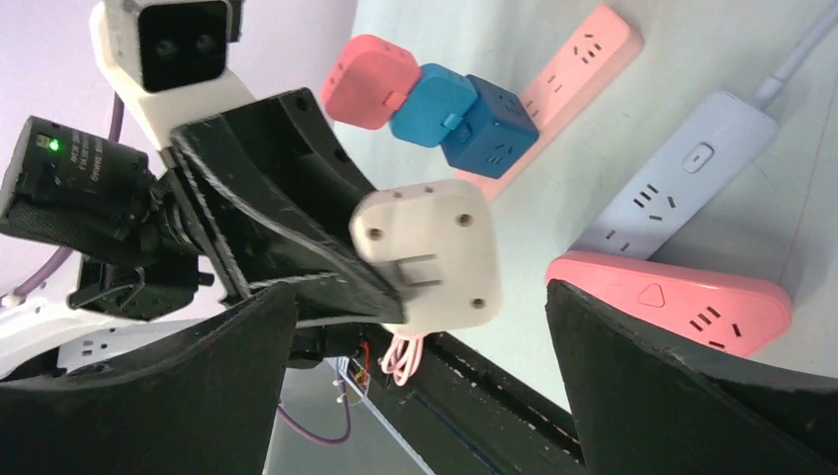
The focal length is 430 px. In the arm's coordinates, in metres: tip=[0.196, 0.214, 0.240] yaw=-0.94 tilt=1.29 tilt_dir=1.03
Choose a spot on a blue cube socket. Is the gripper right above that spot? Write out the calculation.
Blue cube socket: pixel (496, 134)
Where the gripper would land: (500, 293)
Offset right in the picture ≈ -0.099 m
Offset up in the picture ≈ 0.139 m
Picture right, in the arm's axes = (cos(yaw), sin(yaw)) = (cos(-0.94), sin(-0.94)) = (0.590, -0.808)
Picture up, in the arm's axes = (-sin(yaw), cos(yaw)) = (0.808, 0.590)
Move = offset right * picture right + offset up * picture up = -0.099 * (0.590, -0.808) + 0.139 * (0.808, 0.590) = (0.054, 0.162) m
New position = tip + move = (0.196, 0.214) + (0.054, 0.162) = (0.250, 0.376) m
Distance to move = sqrt(0.054^2 + 0.162^2) = 0.171 m
Lined up (within 0.02 m)? 0.171 >= 0.02, so no
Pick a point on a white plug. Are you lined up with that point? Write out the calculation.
White plug: pixel (725, 133)
Where the gripper would land: (500, 293)
Offset right in the picture ≈ 0.041 m
Offset up in the picture ≈ 0.099 m
Picture right, in the arm's axes = (cos(yaw), sin(yaw)) = (cos(-0.94), sin(-0.94)) = (0.590, -0.808)
Picture up, in the arm's axes = (-sin(yaw), cos(yaw)) = (0.808, 0.590)
Move = offset right * picture right + offset up * picture up = 0.041 * (0.590, -0.808) + 0.099 * (0.808, 0.590) = (0.104, 0.025) m
New position = tip + move = (0.196, 0.214) + (0.104, 0.025) = (0.300, 0.239) m
Distance to move = sqrt(0.104^2 + 0.025^2) = 0.107 m
Lined up (within 0.02 m)? 0.107 >= 0.02, so no
